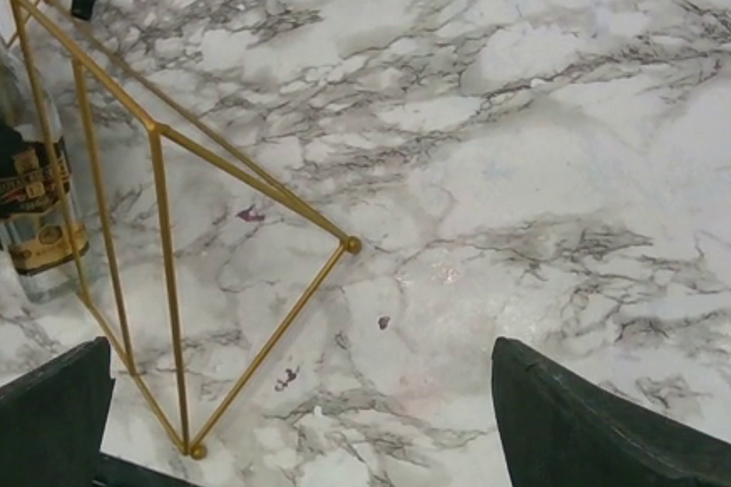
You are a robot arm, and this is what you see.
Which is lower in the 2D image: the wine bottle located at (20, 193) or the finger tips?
the finger tips
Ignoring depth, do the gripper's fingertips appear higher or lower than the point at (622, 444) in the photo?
higher
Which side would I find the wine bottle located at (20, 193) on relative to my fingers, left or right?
left
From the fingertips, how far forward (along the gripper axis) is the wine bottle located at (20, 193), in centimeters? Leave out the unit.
26.8
